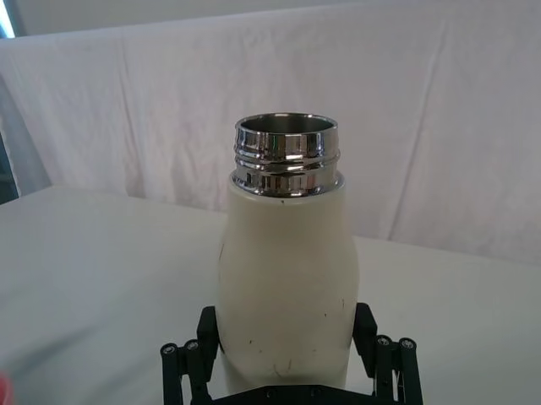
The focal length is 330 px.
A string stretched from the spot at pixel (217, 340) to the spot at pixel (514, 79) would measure 44.4 centimeters.
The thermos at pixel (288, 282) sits 12.7 centimeters from the camera.
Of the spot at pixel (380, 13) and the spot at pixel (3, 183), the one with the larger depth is the spot at pixel (3, 183).
